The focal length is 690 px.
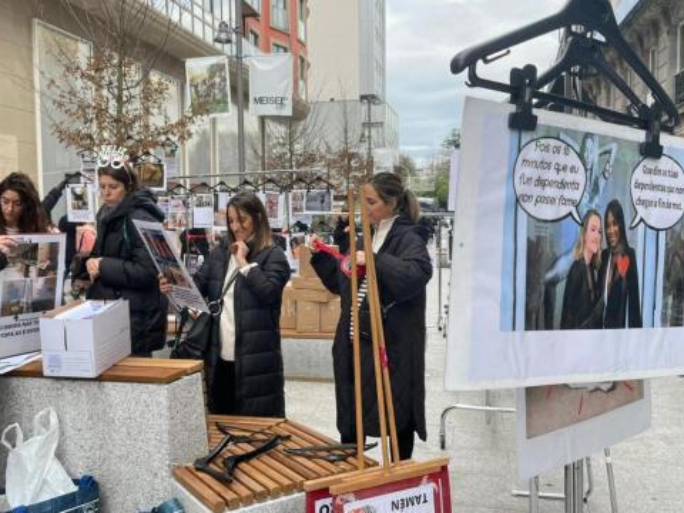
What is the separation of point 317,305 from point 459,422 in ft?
6.30

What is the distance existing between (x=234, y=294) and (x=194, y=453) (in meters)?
1.08

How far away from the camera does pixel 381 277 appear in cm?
301

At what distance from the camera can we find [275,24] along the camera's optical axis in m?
33.4

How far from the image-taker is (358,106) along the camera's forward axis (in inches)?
1789

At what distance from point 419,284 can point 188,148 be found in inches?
819

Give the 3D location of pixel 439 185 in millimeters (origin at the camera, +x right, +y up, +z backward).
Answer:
(8631, 6265, -61379)

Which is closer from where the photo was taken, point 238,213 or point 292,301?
point 238,213

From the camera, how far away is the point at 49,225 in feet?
12.6

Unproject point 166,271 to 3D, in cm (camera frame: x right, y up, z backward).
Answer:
(-83, -7, -319)

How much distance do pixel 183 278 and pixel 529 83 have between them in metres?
1.84

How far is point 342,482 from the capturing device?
2122 millimetres

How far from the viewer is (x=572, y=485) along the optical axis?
2293mm

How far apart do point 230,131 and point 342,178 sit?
473 cm

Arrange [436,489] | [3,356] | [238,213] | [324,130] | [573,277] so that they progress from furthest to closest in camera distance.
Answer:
[324,130] → [238,213] → [3,356] → [436,489] → [573,277]

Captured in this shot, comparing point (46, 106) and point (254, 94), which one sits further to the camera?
point (46, 106)

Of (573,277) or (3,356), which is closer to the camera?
(573,277)

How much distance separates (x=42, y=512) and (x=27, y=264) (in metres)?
1.00

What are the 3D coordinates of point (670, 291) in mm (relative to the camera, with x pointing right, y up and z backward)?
(1015, -108, -2179)

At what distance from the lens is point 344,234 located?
3437 millimetres

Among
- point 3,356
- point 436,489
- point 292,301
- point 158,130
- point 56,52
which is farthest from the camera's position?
point 56,52

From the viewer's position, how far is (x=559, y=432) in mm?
2127

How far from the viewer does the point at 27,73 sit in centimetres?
1348
